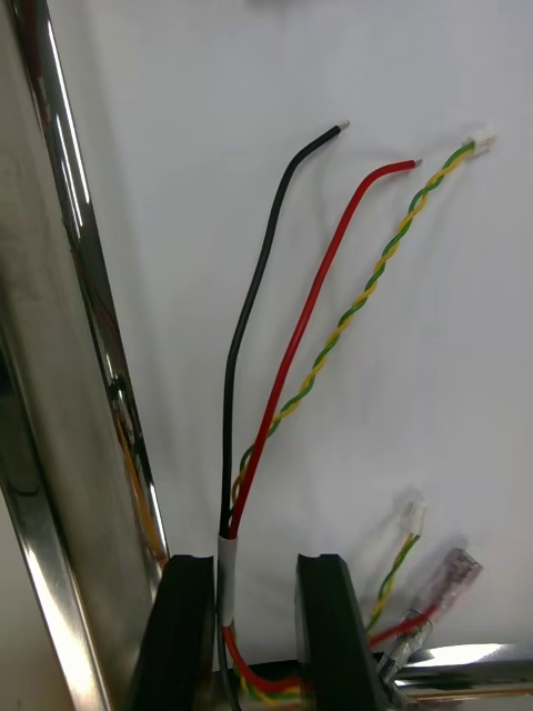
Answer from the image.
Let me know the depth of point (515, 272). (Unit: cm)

around 11.0 centimeters

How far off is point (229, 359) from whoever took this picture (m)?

around 0.120 meters

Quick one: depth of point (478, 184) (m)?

around 0.106 meters

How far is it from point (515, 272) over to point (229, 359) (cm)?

around 7.7 centimeters

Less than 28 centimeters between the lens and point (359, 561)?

yes

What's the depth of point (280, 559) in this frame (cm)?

around 13.4 centimeters

